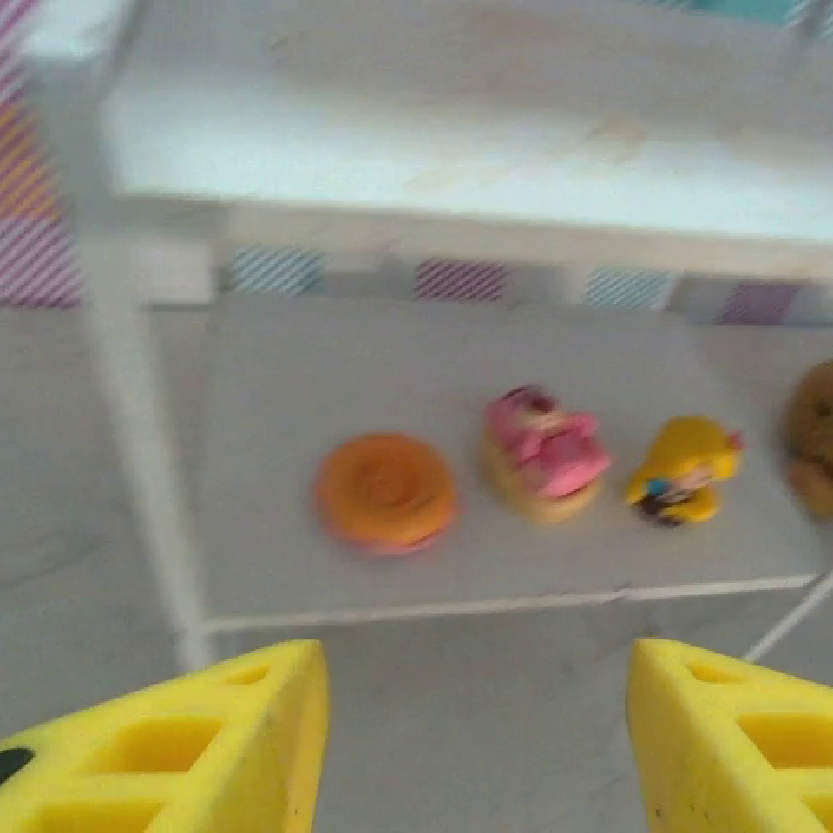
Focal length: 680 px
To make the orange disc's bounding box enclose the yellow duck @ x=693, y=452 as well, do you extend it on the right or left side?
right
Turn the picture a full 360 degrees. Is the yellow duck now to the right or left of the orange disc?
right
